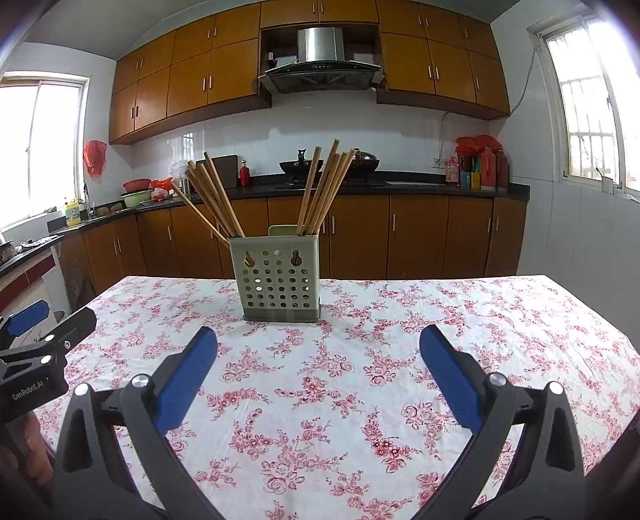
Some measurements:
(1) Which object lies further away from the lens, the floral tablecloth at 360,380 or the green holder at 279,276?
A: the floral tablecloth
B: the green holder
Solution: B: the green holder
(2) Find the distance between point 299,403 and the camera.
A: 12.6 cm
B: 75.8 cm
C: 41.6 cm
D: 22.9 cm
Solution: D: 22.9 cm
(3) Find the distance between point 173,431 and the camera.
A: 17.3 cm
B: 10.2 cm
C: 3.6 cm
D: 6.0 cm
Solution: A: 17.3 cm
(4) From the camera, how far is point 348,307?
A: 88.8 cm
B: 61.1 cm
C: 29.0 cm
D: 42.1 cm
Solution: D: 42.1 cm
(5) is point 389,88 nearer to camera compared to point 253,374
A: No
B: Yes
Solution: A: No
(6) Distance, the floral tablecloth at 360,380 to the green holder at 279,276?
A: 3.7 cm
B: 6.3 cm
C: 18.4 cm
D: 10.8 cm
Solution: C: 18.4 cm
